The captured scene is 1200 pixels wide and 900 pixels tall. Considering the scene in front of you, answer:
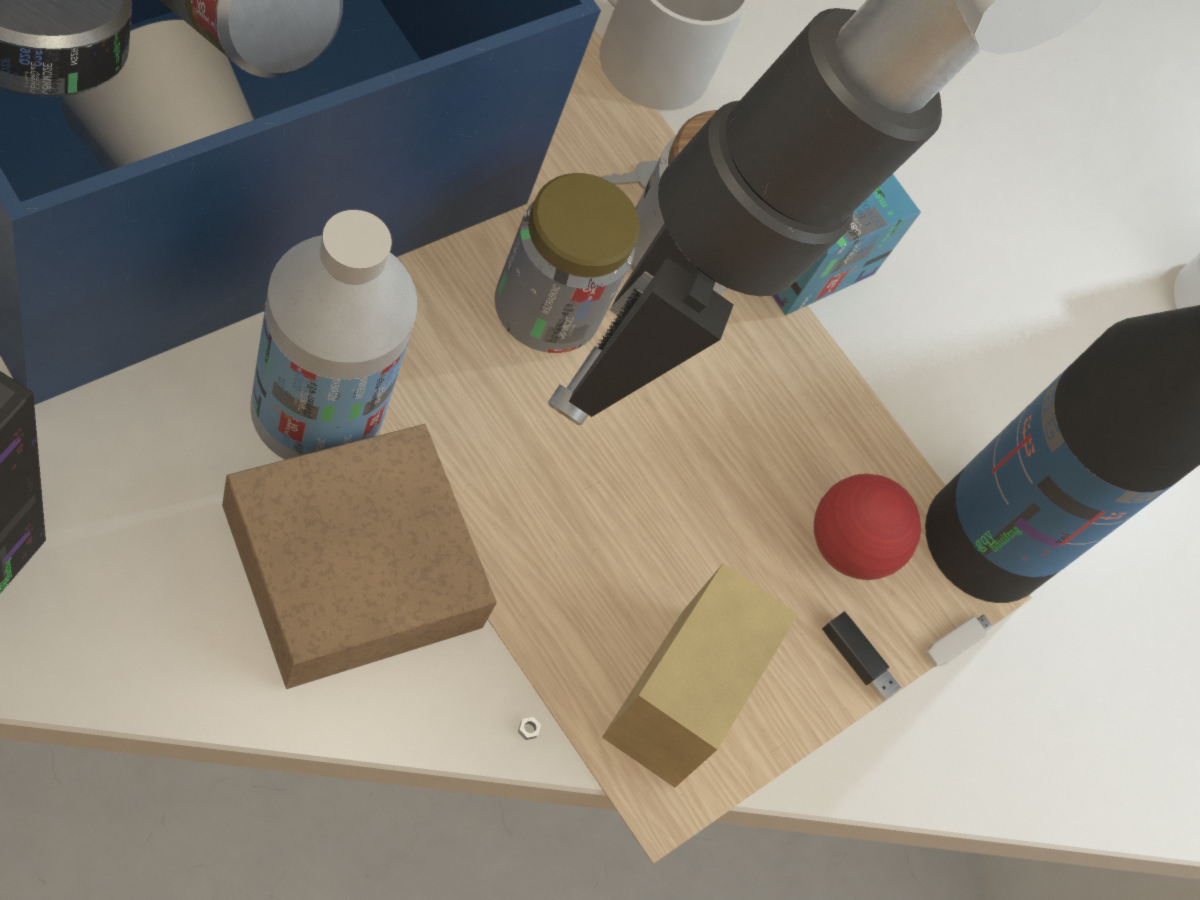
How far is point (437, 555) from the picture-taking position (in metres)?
0.828

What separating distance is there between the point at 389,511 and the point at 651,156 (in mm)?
306

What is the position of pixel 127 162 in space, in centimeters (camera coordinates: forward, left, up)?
(85.1, 23.6, 14.4)

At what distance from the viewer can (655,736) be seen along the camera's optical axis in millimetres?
814

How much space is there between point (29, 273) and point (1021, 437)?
1.564ft

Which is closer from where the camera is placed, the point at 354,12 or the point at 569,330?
the point at 569,330

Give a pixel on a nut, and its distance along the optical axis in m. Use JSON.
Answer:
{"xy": [531, 722], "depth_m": 0.841}

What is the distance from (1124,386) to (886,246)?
23.7 centimetres

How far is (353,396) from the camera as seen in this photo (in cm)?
80.6

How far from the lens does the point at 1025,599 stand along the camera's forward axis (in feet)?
3.106

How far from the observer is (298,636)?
0.792 m

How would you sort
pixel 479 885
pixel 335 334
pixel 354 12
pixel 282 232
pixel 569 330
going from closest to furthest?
1. pixel 335 334
2. pixel 282 232
3. pixel 569 330
4. pixel 354 12
5. pixel 479 885

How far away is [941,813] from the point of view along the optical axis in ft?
2.884

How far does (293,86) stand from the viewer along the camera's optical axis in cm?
96.9

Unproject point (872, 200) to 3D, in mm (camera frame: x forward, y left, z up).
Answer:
(953, -153, 140)

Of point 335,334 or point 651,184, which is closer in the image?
point 335,334

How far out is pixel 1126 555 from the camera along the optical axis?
0.978 meters

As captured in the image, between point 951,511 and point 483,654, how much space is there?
0.266 m

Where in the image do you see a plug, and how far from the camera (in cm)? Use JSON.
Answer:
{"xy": [958, 640], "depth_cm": 91.7}
